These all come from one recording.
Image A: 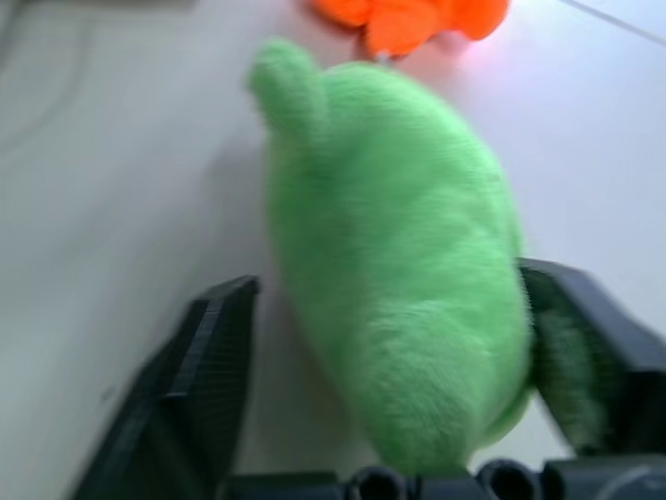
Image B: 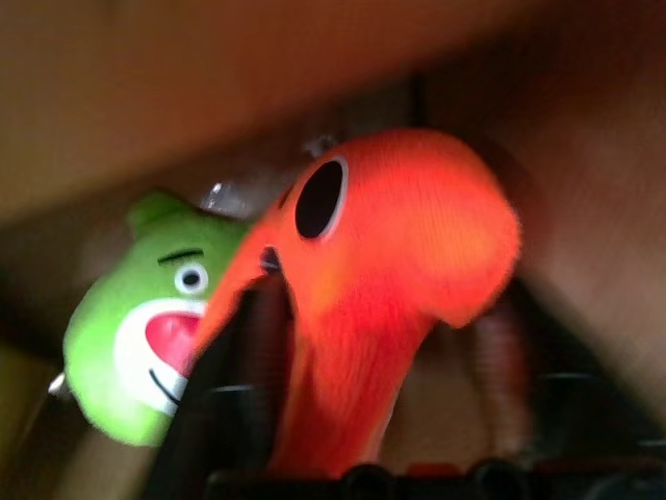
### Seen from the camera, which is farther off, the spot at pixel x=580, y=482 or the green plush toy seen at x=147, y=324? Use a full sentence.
Between the green plush toy seen at x=147, y=324 and the spot at pixel x=580, y=482, the one that lies farther from the camera is the green plush toy seen at x=147, y=324.

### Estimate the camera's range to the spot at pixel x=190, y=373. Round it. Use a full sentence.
Measured from the camera, the spot at pixel x=190, y=373 is 8 cm away.

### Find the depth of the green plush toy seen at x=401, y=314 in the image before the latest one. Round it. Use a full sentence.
The green plush toy seen at x=401, y=314 in the image before the latest one is at a depth of 7 cm.

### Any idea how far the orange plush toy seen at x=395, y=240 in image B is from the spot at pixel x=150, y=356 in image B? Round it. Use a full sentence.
The orange plush toy seen at x=395, y=240 in image B and the spot at pixel x=150, y=356 in image B sit about 10 cm from each other.

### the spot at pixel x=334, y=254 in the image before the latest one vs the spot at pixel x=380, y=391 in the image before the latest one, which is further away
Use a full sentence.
Of the spot at pixel x=334, y=254 in the image before the latest one and the spot at pixel x=380, y=391 in the image before the latest one, the one sitting further away is the spot at pixel x=334, y=254 in the image before the latest one.

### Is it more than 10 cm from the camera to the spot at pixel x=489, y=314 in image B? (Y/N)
N

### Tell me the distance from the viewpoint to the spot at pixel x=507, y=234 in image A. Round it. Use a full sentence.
The range from the camera to the spot at pixel x=507, y=234 in image A is 9 cm.

